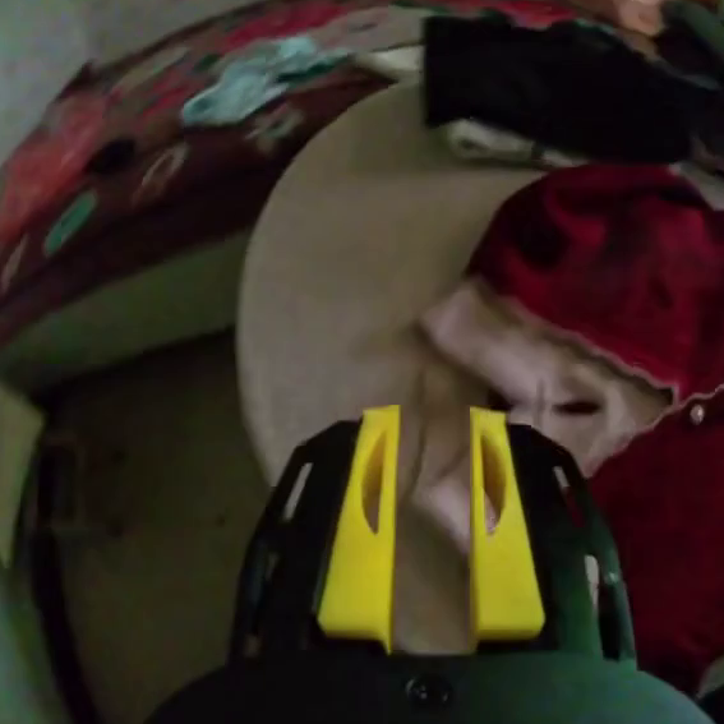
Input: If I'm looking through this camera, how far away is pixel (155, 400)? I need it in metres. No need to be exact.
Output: roughly 1.37 m
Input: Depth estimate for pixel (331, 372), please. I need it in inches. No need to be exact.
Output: roughly 14 in
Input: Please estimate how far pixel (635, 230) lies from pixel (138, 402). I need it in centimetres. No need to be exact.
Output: roughly 168 cm
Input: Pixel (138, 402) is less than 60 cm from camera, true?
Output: no
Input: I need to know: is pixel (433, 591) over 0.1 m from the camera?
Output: yes
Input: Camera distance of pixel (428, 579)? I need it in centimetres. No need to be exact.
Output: roughly 26 cm
